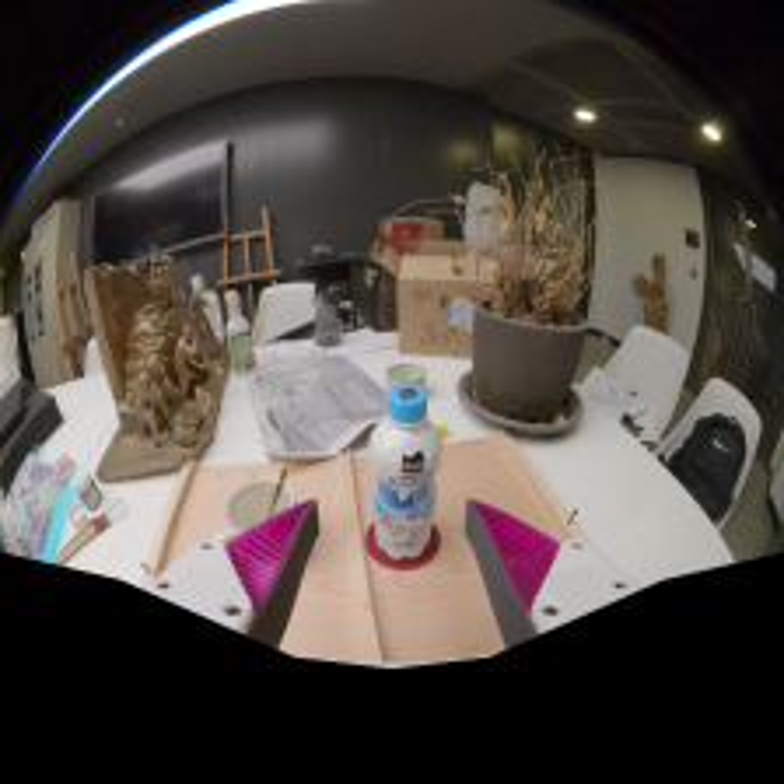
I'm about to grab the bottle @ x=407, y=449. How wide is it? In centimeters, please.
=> 5.0 cm
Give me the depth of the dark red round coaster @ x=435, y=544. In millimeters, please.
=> 335 mm
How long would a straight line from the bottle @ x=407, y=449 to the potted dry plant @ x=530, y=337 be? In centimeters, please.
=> 33.1 cm
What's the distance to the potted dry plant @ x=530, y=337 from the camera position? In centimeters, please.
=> 45.5 cm
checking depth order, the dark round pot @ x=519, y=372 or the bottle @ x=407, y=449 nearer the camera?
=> the bottle
